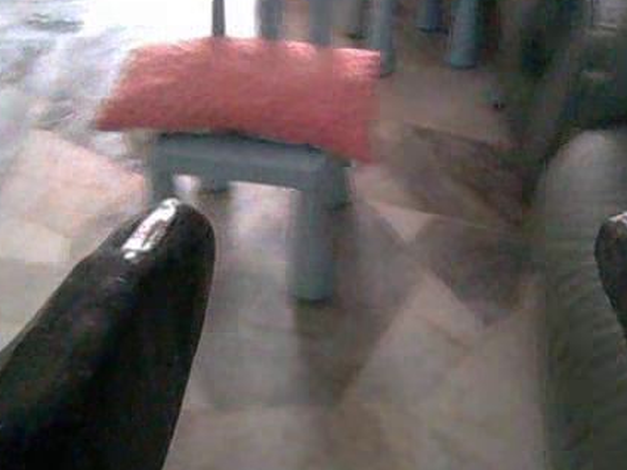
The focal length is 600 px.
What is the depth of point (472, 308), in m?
1.146
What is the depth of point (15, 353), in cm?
6.3
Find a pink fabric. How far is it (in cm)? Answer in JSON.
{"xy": [283, 90], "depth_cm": 96.1}
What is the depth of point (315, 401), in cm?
97.8
